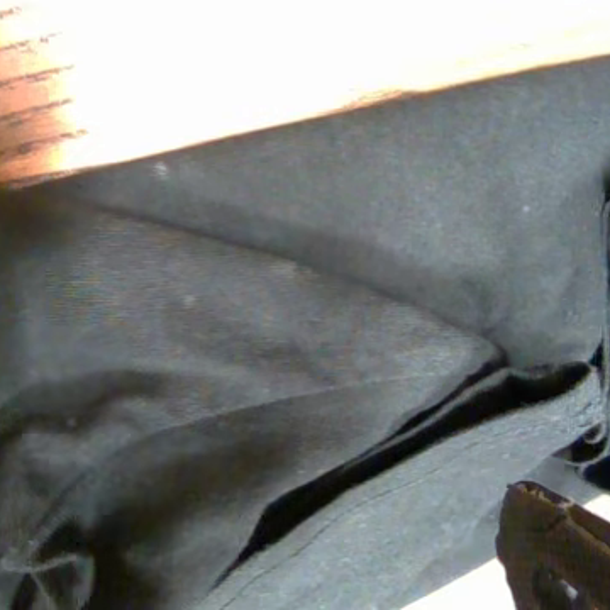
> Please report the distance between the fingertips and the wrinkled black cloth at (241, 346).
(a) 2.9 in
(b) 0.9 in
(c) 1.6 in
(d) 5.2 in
c
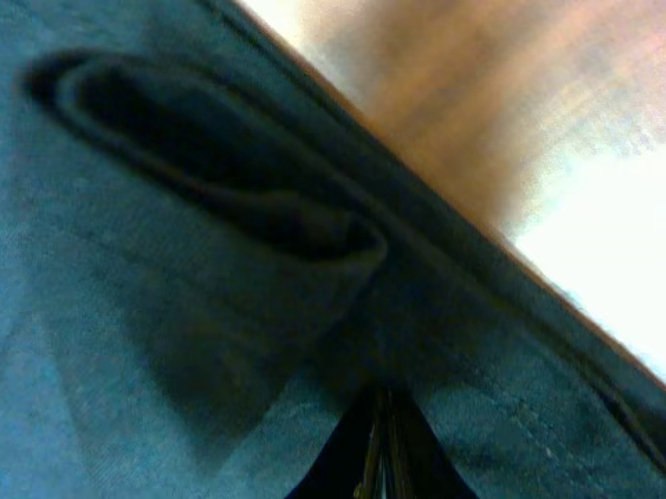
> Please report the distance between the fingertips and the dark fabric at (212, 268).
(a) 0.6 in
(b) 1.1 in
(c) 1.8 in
c
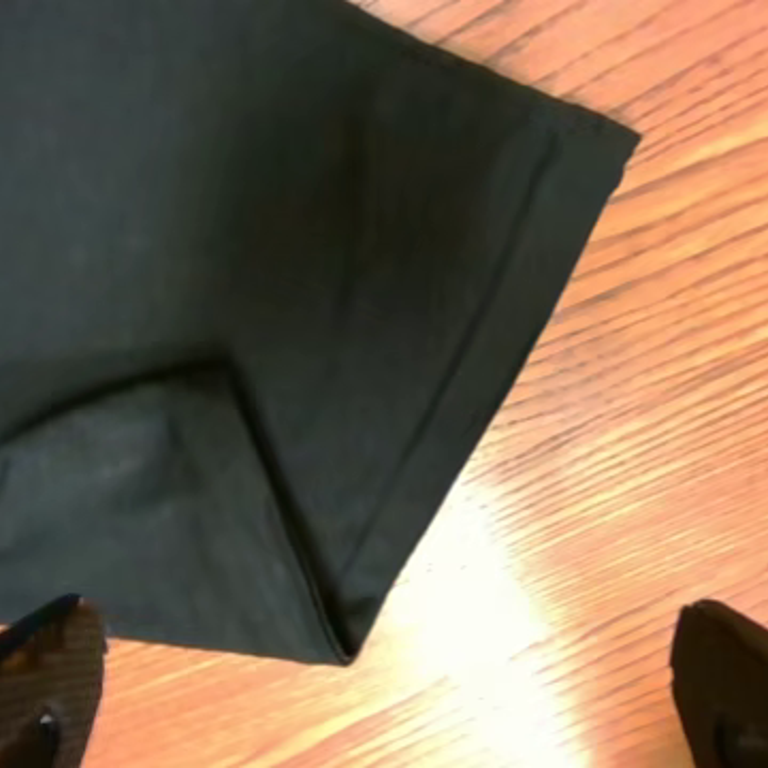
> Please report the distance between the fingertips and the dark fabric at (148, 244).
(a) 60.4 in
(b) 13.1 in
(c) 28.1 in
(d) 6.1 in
d
